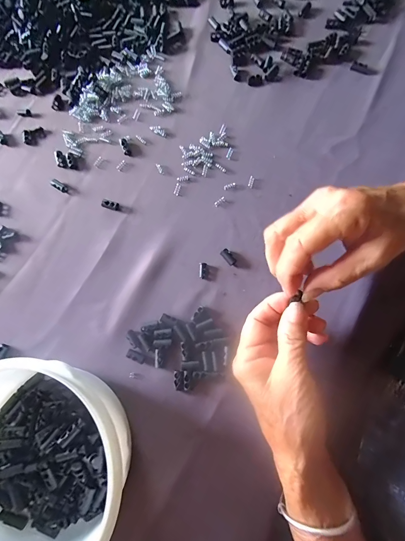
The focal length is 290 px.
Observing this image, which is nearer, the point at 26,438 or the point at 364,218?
the point at 364,218

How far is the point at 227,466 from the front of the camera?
0.865 feet

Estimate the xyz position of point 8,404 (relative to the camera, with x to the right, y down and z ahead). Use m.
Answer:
(-0.187, 0.129, 0.276)

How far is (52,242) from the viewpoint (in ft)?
1.054

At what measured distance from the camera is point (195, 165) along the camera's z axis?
1.090ft

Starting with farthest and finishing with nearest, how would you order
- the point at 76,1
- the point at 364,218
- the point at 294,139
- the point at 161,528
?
the point at 76,1 > the point at 294,139 > the point at 161,528 > the point at 364,218

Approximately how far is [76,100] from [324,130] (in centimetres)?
30.0

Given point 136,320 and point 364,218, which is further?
point 136,320

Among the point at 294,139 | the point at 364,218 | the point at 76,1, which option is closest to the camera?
the point at 364,218

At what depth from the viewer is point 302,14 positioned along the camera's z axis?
1.213 ft

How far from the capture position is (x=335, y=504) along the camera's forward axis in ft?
0.721

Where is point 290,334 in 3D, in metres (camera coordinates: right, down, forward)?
(0.066, 0.049, 0.218)

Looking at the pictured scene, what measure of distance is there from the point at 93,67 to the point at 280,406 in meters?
0.432

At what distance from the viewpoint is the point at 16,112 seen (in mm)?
361

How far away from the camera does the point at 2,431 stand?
26.6cm

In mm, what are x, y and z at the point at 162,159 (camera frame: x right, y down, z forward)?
(-47, -130, 338)

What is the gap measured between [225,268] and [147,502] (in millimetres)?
227

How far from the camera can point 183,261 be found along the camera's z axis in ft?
1.012

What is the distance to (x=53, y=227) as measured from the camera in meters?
0.326

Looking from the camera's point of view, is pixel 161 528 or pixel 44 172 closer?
pixel 161 528

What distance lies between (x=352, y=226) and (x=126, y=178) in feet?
0.823

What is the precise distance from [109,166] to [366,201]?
10.91 inches

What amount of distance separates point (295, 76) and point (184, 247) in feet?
0.828
